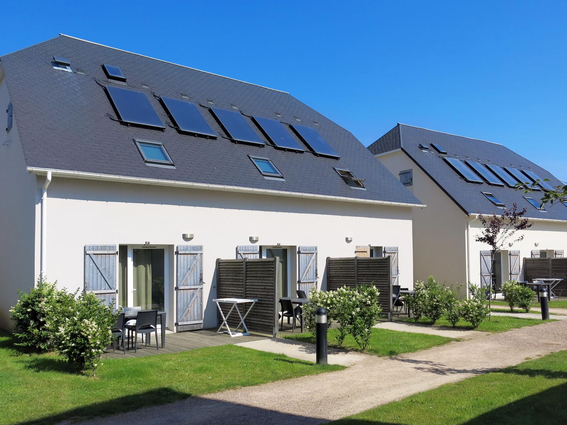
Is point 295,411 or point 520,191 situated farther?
point 520,191

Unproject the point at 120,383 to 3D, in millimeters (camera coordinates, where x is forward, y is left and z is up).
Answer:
(6828, 2272, -2380)

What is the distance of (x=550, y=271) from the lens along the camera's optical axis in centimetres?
1966

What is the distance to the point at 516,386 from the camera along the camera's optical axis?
639 centimetres

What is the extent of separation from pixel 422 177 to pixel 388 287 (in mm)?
8130

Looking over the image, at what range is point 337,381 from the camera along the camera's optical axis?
703 cm

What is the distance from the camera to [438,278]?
61.5ft

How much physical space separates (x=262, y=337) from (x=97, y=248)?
3.86 meters

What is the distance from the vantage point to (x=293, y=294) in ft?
44.1

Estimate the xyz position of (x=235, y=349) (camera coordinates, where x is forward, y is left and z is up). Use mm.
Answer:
(8977, 886, -2520)

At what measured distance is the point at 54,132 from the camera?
10.4 m

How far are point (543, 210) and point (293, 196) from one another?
47.1 feet

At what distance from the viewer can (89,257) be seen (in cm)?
982

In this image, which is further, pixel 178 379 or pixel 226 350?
pixel 226 350

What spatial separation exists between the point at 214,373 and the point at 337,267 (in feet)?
22.4

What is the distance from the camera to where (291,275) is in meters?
13.5

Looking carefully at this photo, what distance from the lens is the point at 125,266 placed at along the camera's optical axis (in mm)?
10656

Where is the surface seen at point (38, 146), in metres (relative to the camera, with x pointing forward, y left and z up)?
(9.77, 4.88, 1.32)

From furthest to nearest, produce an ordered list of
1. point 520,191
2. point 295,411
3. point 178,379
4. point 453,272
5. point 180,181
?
1. point 520,191
2. point 453,272
3. point 180,181
4. point 178,379
5. point 295,411

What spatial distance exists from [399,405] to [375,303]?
3635 millimetres

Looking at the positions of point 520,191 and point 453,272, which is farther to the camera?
point 520,191

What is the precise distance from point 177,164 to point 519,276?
1511 cm

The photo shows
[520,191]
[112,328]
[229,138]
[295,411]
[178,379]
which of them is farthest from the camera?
[520,191]
